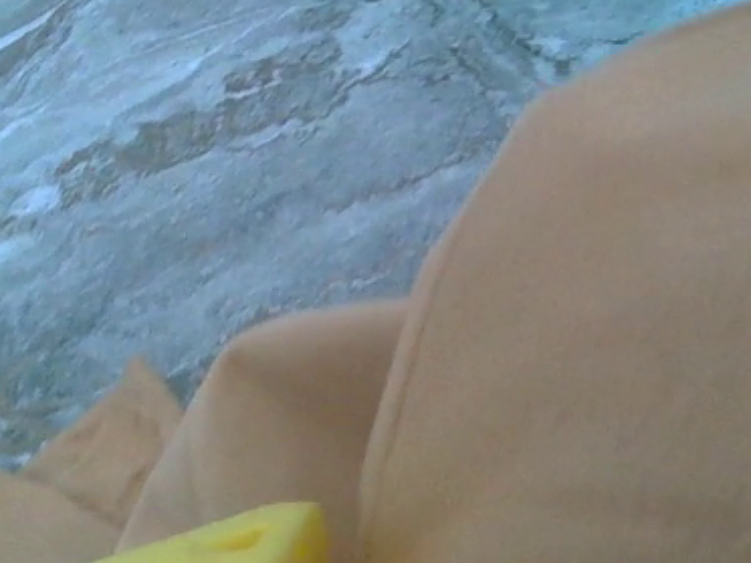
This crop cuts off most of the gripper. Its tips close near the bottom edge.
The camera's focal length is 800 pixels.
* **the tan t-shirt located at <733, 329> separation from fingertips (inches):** 2
